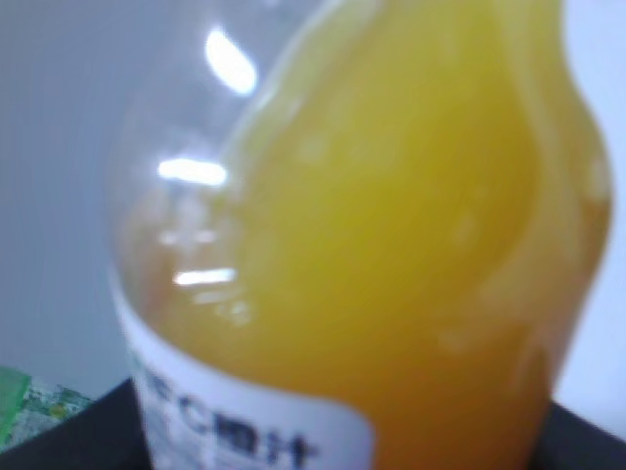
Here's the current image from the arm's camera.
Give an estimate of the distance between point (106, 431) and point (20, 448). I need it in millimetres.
Approximately 11 millimetres.
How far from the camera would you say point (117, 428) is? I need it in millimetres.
Approximately 70 millimetres.
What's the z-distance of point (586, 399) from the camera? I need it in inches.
Approximately 7.2 inches.
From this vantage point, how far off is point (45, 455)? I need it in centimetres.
Approximately 6.2 centimetres.
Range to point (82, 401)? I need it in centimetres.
Approximately 23.1 centimetres.
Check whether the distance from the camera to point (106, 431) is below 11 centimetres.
Yep.
